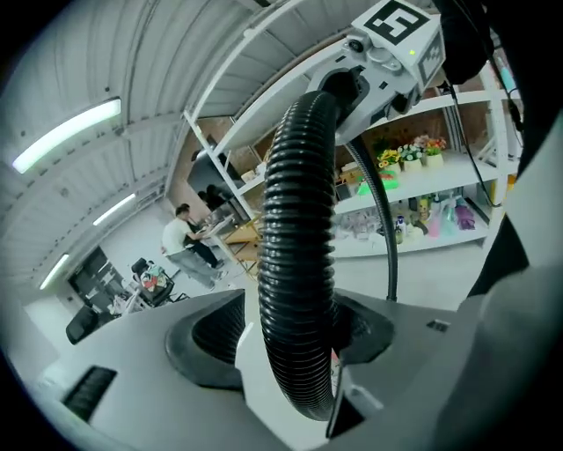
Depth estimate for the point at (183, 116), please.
~1.57m
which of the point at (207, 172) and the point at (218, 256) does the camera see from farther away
the point at (218, 256)
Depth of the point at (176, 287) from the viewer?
~2.88m
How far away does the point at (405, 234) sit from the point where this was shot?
~0.78m
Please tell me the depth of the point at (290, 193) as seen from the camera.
~0.07m
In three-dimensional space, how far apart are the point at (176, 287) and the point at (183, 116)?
~3.99m
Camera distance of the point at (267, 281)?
~0.07m
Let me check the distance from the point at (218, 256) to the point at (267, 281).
~3.61m
